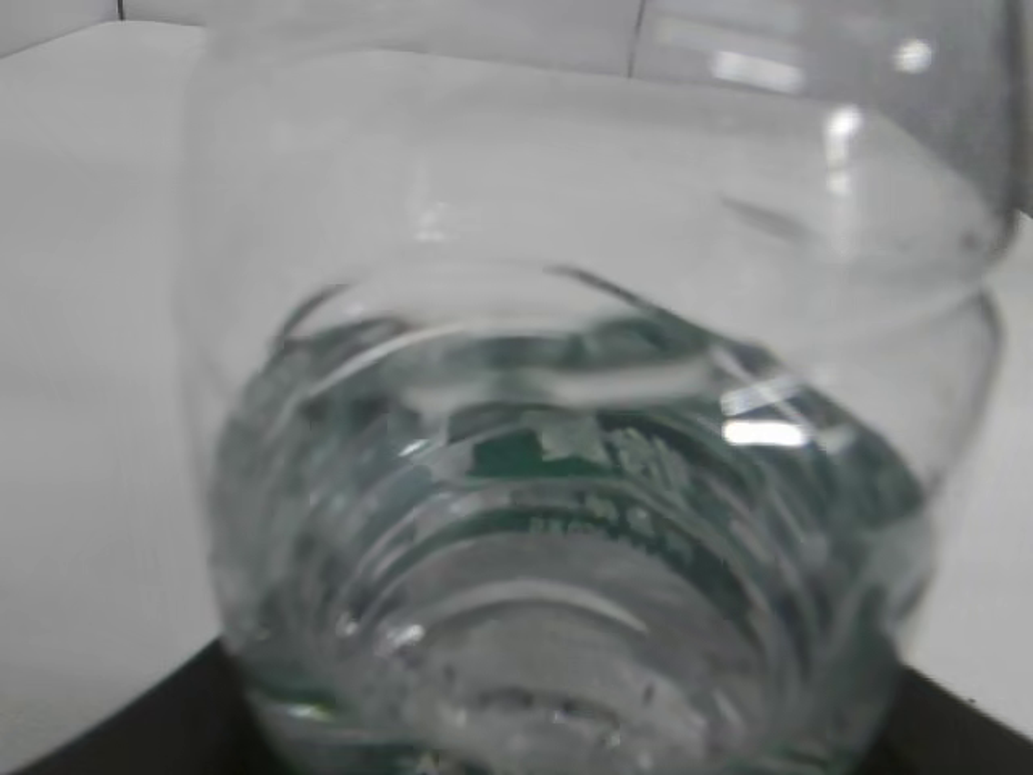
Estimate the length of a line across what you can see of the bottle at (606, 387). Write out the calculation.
Real size: about 26.8 cm
Edge pixels: (186, 387), (988, 387)
Size in the image = 988 - 186 = 802 px
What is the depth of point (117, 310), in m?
0.263
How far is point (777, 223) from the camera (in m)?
0.397
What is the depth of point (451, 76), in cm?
58.0
